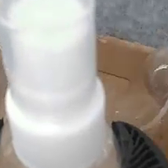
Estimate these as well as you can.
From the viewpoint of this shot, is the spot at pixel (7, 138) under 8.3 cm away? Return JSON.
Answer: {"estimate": false}
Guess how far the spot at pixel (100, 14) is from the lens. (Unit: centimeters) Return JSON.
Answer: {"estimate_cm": 31.4}
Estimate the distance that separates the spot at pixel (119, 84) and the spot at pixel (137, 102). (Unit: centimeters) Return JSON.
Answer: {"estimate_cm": 2.0}
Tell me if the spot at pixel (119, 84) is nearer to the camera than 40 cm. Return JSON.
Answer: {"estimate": true}
